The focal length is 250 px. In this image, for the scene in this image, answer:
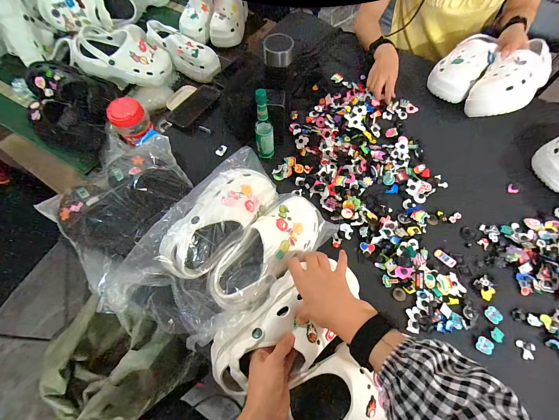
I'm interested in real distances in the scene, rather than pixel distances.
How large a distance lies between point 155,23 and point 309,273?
0.935 meters

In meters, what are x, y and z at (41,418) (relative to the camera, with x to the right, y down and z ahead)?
(-0.936, 0.820, 0.993)

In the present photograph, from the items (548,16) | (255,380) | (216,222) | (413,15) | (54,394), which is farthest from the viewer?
(548,16)

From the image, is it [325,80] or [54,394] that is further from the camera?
[54,394]

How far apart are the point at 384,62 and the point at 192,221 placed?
627mm

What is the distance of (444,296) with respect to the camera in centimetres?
48.1

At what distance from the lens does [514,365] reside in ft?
1.447

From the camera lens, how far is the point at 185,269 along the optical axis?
0.412 m

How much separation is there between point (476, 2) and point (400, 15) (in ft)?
0.642

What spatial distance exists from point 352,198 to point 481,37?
55.5cm

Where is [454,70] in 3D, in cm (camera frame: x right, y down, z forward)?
(43.9, -35.1, 63.6)

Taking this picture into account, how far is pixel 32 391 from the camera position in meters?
1.006

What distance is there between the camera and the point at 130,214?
45.4cm

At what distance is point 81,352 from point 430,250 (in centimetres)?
111.7

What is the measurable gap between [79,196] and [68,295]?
0.979m

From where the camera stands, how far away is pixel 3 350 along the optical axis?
3.297 ft

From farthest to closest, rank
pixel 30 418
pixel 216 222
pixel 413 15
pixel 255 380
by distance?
pixel 30 418 > pixel 413 15 > pixel 216 222 > pixel 255 380

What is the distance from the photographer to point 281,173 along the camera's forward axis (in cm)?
60.1

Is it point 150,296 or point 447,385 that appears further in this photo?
point 150,296

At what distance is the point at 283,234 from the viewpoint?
1.472ft

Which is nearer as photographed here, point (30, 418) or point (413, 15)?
point (413, 15)

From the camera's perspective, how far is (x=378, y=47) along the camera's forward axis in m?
0.678

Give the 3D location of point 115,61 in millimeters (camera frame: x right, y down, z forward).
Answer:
(-466, -420, 715)
